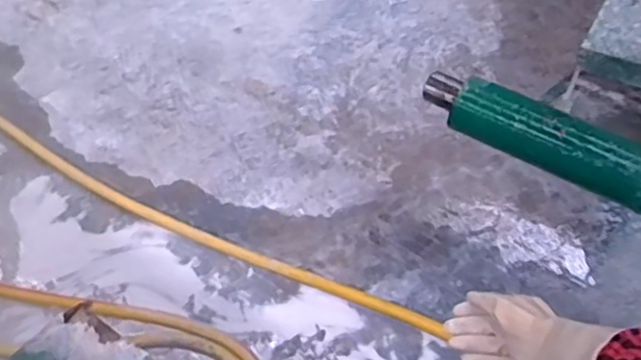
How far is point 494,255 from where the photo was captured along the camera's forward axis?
1455 millimetres

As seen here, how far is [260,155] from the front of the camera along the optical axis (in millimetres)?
1653

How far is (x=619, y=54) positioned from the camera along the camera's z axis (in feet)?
4.238

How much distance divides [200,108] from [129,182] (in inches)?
11.28

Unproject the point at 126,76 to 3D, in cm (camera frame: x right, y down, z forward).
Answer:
(-56.0, -30.0, 182.1)

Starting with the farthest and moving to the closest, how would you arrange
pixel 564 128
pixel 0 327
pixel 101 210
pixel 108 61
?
pixel 108 61 > pixel 101 210 > pixel 0 327 > pixel 564 128

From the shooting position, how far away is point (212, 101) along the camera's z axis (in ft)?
5.803

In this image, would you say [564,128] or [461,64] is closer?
[564,128]

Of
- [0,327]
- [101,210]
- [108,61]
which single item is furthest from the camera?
[108,61]

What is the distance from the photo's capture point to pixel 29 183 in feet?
5.445

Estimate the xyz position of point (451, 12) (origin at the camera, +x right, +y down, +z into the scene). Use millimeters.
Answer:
(383, -489, 1843)

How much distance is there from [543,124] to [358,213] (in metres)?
0.720

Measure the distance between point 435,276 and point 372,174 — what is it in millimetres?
312

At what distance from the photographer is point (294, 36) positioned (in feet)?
6.098

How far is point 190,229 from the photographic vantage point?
1.544 m

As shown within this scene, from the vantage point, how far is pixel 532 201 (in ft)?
5.101

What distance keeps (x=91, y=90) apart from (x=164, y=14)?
33.5cm

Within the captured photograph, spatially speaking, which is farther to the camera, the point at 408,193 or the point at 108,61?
the point at 108,61

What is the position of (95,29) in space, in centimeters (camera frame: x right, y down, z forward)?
(-68.5, -46.0, 191.9)

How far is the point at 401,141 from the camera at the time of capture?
5.447ft

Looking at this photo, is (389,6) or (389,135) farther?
(389,6)

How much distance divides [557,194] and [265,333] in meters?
0.775

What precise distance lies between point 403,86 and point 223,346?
82.6 cm
